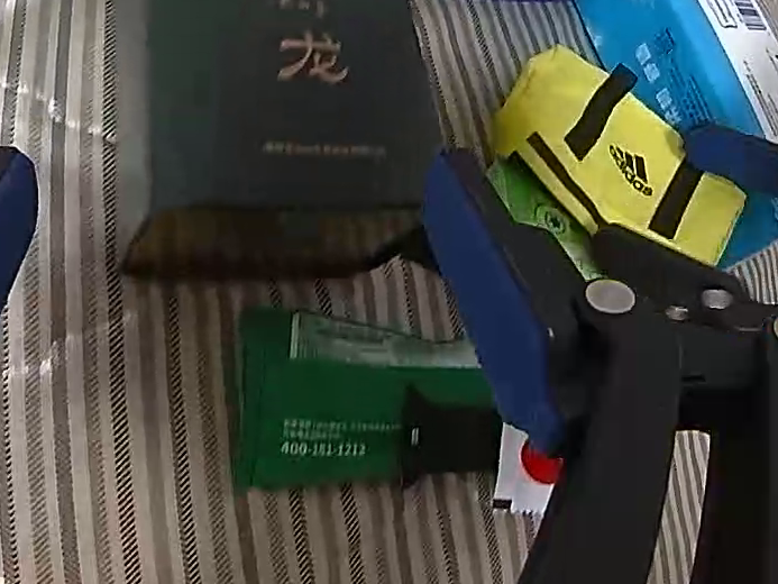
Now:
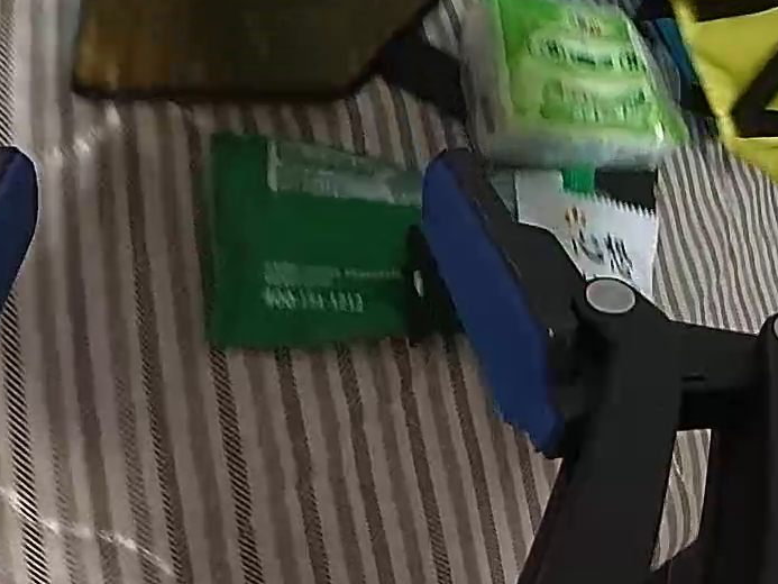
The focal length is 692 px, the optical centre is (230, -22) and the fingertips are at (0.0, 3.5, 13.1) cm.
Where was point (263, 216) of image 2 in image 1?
[283, 381]
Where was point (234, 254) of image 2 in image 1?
[257, 412]
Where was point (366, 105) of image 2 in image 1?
[379, 278]
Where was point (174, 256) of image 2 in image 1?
[206, 408]
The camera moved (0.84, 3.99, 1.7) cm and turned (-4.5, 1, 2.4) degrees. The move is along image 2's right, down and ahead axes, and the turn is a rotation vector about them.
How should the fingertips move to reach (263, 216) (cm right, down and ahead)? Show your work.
Same point in image 1: (283, 381)
Lens distortion: too large to triangulate
Depth by eye ≈ 16.3 cm
Right of the camera ≈ 0.8 cm
Down from the camera ≈ 5.8 cm
From the fingertips = (right, down, depth) − fingertips = (0.8, 5.8, 16.3) − (0.0, 3.5, 13.1) = (0.8, 2.3, 3.2) cm
Between the fingers? no
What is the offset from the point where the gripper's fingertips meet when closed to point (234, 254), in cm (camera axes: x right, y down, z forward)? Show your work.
Same point in image 1: (257, 412)
Lens distortion: too large to triangulate
Depth by eye ≈ 15.7 cm
Right of the camera ≈ 0.1 cm
Down from the camera ≈ 6.6 cm
From the fingertips = (right, down, depth) − fingertips = (0.1, 6.6, 15.7) − (0.0, 3.5, 13.1) = (0.1, 3.1, 2.6) cm
Between the fingers? no
